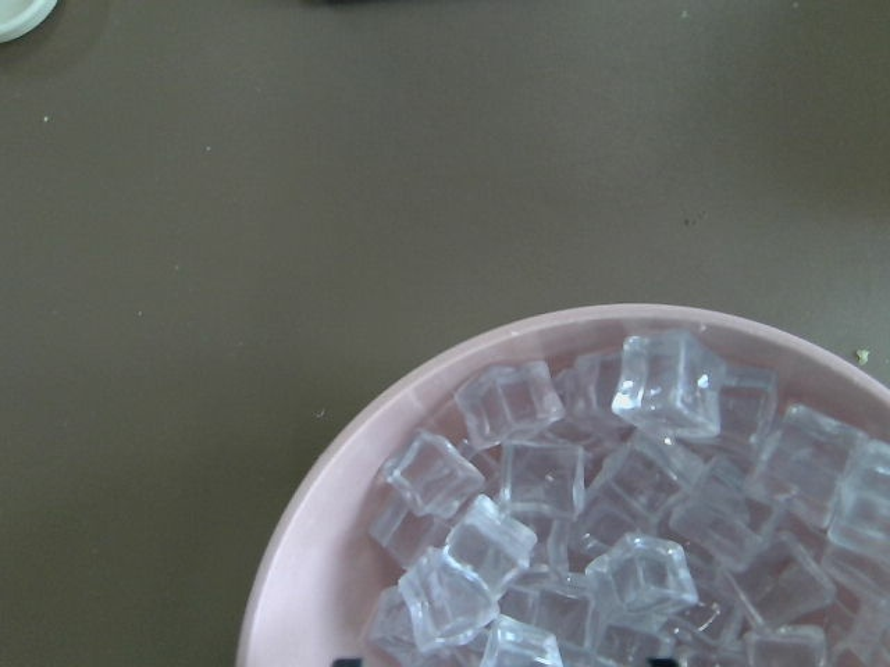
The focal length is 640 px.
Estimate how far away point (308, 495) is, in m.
0.164
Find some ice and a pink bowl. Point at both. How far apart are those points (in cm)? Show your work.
Ice: pixel (434, 478), depth: about 20.7 cm
Pink bowl: pixel (323, 575), depth: about 20.1 cm
Offset in the image plane: about 4.5 cm
Depth offset = 20.7 - 20.1 = 0.6 cm
Distance = sqrt(offset in the image plane^2 + depth offset^2) = sqrt(4.5^2 + 0.6^2) = 4.5 cm
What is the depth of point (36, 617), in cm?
26.5
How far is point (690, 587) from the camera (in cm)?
19.1
